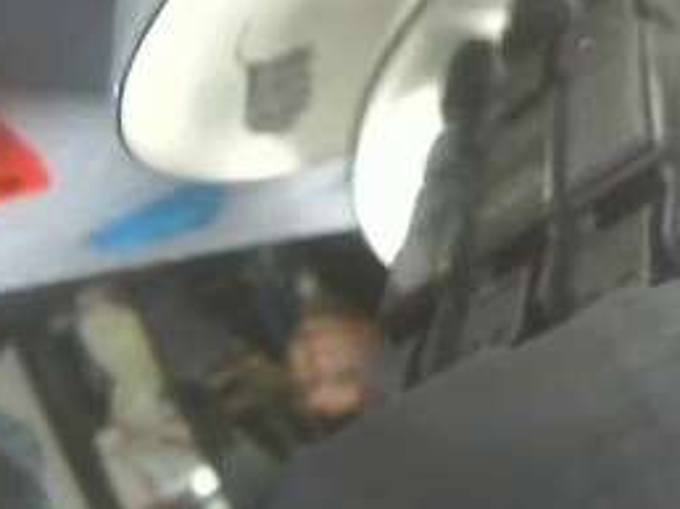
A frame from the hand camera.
What's the distance between the spot at pixel (175,433) and the spot at pixel (9,225)?
A: 4.46 meters
B: 2.04 meters

B: 2.04 meters

What's the distance between the spot at pixel (133,315) and the spot at pixel (143,383)?
A: 0.17 meters
B: 0.06 meters
C: 0.12 meters
D: 0.08 meters

A: 0.17 meters

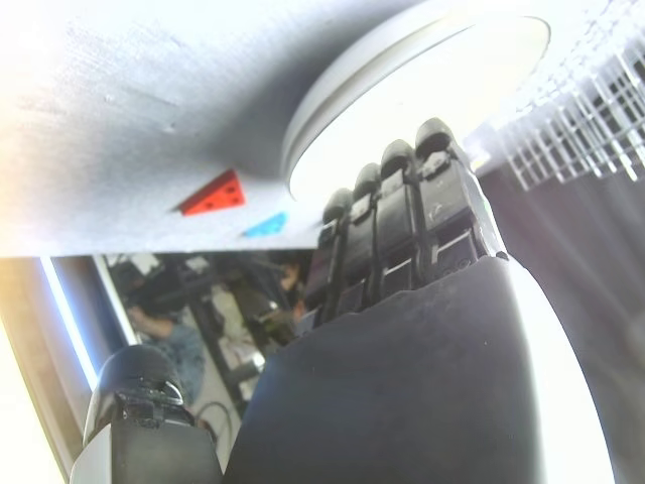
What's the distance between the spot at pixel (76,219) and the spot at pixel (18,83)?
A: 0.11 meters
B: 0.18 meters

A: 0.11 meters

What's the distance between the spot at pixel (410,27) and the spot at pixel (230,297)?
A: 2.25 meters
B: 8.40 meters
C: 4.35 meters
D: 1.16 meters

A: 2.25 meters

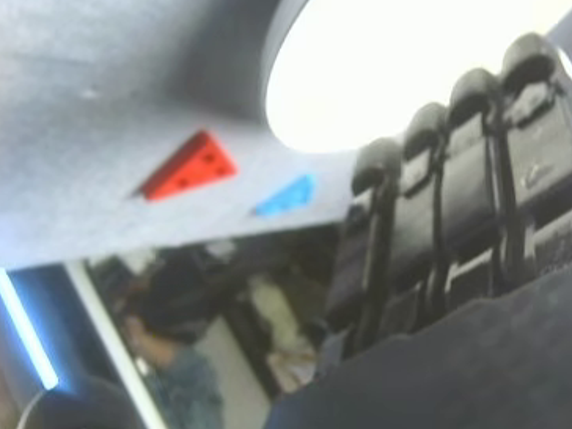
What's the distance between the spot at pixel (52,344) and the spot at pixel (225,258)?
A: 1.17 meters
B: 0.59 meters
C: 2.31 meters

A: 1.17 meters

What's the distance between the spot at pixel (57,227) and the spot at pixel (189,170)?
A: 0.05 meters
B: 0.07 meters

B: 0.07 meters

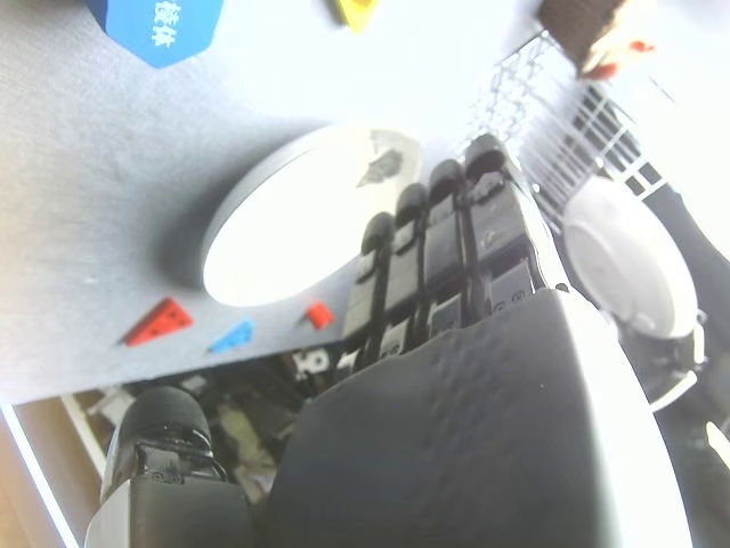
What's the distance between the spot at pixel (707,225) and the spot at pixel (397,18)?
A: 0.46 meters
B: 0.24 meters

A: 0.46 meters

What's the distance between the spot at pixel (11,67) and the spot at pixel (82,53)? Give it in m.

0.02 meters.

